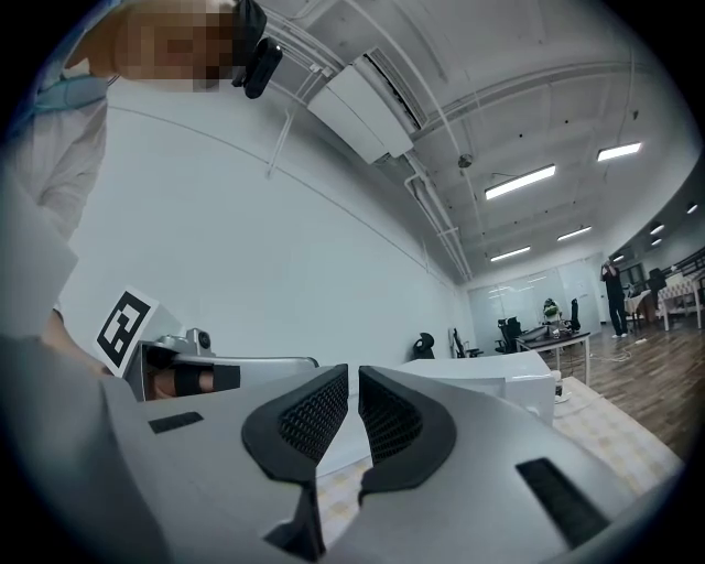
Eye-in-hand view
Q: What is the distance between the camera and the surface at x=402, y=429, in centimetres? Round it. Say it as you would aloud.
A: six centimetres
Q: I want the one farther from the camera, the surface at x=483, y=321 or the surface at x=401, y=387.
A: the surface at x=483, y=321
Q: Depth of the surface at x=399, y=273 from the viewer, in centimetres? Round it. Say it as you would aloud.
A: one hundred eighty-three centimetres
Q: Roughly how far is the surface at x=483, y=321 from the surface at x=357, y=335 in the actual scene, in centimetres? Round it. Say it as you would aloud.
A: five hundred thirty-eight centimetres
Q: Depth check: which is nearer the camera, the surface at x=498, y=316 or the surface at x=357, y=335?
A: the surface at x=357, y=335
Q: How much distance separates the camera from the surface at x=368, y=353, in centimetres? Round it. Say it as you would aloud.
A: one hundred twelve centimetres
